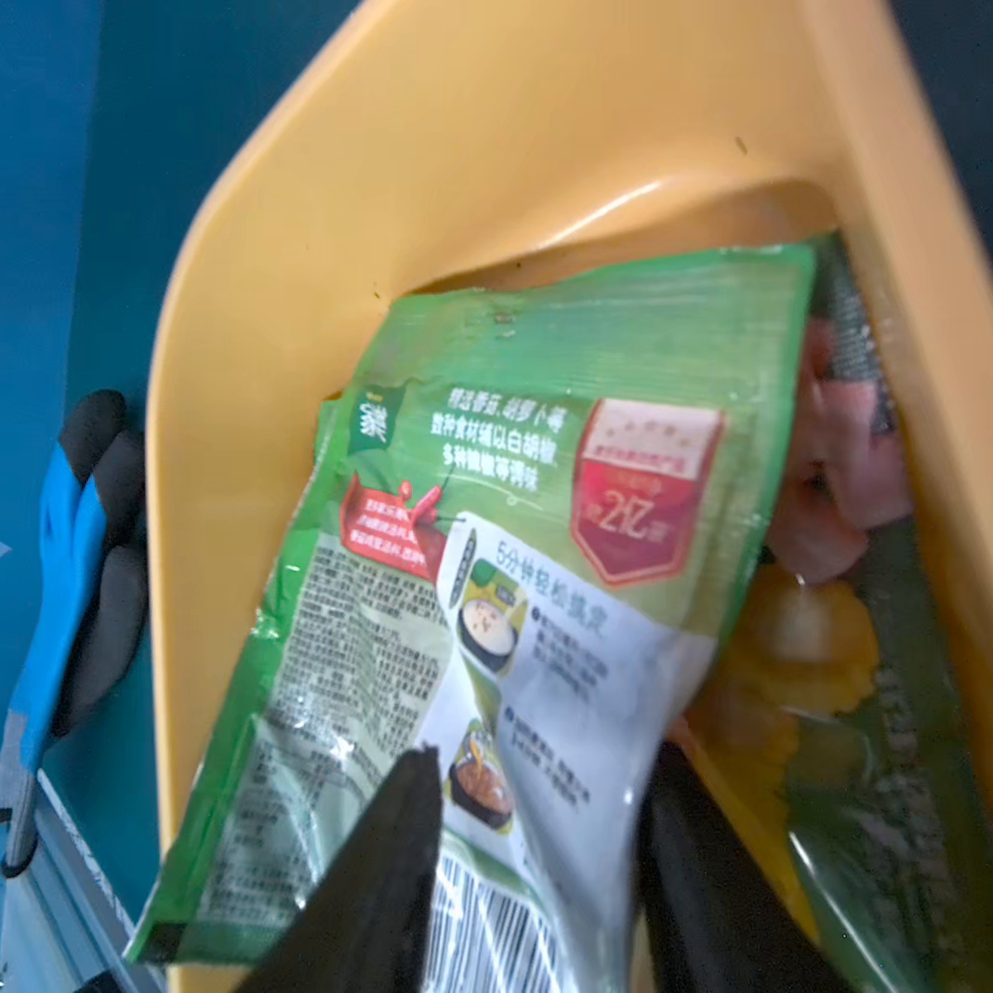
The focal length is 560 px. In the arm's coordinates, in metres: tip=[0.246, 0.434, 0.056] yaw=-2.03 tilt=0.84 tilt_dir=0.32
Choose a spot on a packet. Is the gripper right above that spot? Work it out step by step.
Packet: pixel (519, 553)
Spot straight below the gripper: (524, 793)
Error right in the image ~ -0.002 m
Error up in the image ~ 0.038 m
Image right, in the arm's axes = (cos(yaw), sin(yaw)) = (cos(-2.03), sin(-2.03)) = (-0.443, -0.896)
Image up, in the arm's axes = (-sin(yaw), cos(yaw)) = (0.896, -0.443)
Move = error right * image right + error up * image up = -0.002 * (-0.443, -0.896) + 0.038 * (0.896, -0.443) = (0.035, -0.015) m
Target = tip + move = (0.246, 0.434) + (0.035, -0.015) = (0.281, 0.419) m
Length of the move = sqrt(0.035**2 + (-0.015)**2) = 0.038 m
Lined up (within 0.02 m)? 0.038 >= 0.02, so no
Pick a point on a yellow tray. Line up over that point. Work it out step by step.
Yellow tray: pixel (502, 142)
Spot straight below the gripper: (524, 793)
Error right in the image ~ -0.018 m
Error up in the image ~ 0.125 m
Image right, in the arm's axes = (cos(yaw), sin(yaw)) = (cos(-2.03), sin(-2.03)) = (-0.443, -0.896)
Image up, in the arm's axes = (-sin(yaw), cos(yaw)) = (0.896, -0.443)
Move = error right * image right + error up * image up = -0.018 * (-0.443, -0.896) + 0.125 * (0.896, -0.443) = (0.120, -0.039) m
Target = tip + move = (0.246, 0.434) + (0.120, -0.039) = (0.366, 0.395) m
Length of the move = sqrt(0.120**2 + (-0.039)**2) = 0.126 m
Lined up before the move (within 0.02 m)? 0.126 >= 0.02, so no
